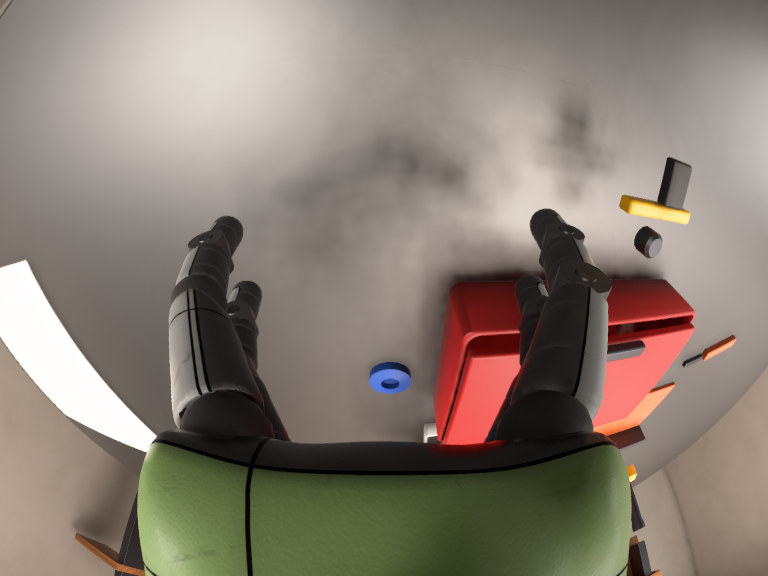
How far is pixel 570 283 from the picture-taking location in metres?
0.070

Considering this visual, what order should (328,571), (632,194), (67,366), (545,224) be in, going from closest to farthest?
1. (328,571)
2. (545,224)
3. (632,194)
4. (67,366)

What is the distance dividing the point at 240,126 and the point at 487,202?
146mm

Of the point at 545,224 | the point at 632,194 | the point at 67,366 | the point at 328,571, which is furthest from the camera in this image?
the point at 67,366

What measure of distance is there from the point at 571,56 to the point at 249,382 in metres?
0.201

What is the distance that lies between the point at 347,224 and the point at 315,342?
0.105m

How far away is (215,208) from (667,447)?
1358 millimetres

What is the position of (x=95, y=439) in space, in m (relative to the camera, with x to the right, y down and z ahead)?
(-1.038, 0.545, 0.603)

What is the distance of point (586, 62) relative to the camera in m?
0.104

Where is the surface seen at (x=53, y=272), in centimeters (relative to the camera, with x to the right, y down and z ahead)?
(-38.0, -1.8, 18.7)

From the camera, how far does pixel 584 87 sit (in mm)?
113

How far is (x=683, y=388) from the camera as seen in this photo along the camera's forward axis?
0.327 meters

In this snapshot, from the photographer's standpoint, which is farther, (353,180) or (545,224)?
(353,180)

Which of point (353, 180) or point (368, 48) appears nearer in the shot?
point (368, 48)

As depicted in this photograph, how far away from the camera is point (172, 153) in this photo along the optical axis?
0.138 m

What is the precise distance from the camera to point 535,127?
132 millimetres

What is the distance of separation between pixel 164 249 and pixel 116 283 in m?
0.090

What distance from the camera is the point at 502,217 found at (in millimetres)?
165

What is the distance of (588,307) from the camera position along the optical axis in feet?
0.197

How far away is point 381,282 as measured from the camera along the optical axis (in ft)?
0.637

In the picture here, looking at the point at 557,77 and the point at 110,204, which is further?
the point at 110,204

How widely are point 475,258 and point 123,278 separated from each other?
0.290 meters

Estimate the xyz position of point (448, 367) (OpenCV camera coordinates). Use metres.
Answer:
(0.044, 0.054, 0.193)
